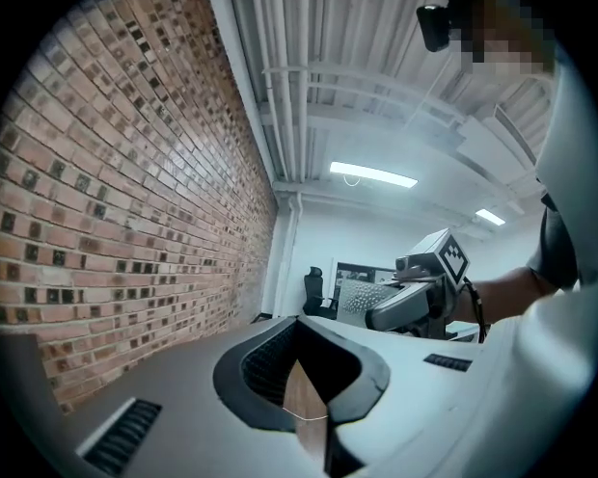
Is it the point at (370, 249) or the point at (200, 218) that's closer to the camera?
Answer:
the point at (200, 218)
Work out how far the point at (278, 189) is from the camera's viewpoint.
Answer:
about 2.35 meters
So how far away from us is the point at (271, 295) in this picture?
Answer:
about 2.74 meters
